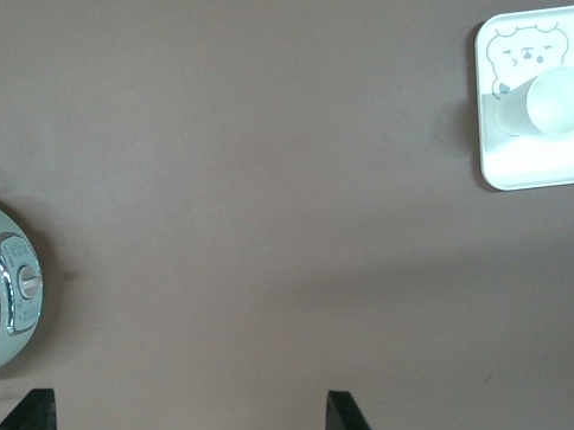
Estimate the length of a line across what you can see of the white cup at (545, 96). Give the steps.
Real size ≈ 7.3 cm
Edge pixels: (545, 71), (545, 135)
Size in the image = 135 − 71 = 64 px
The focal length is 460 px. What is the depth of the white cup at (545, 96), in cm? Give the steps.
Distance = focal length × real size / size in the image = 460 × 7.3 / 64 = 52.5 cm
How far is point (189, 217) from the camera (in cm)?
61.9
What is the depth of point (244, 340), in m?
0.63
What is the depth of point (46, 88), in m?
0.61
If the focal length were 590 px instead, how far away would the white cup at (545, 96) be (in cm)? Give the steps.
Distance = focal length × real size / size in the image = 590 × 7.3 / 64 = 67.3 cm
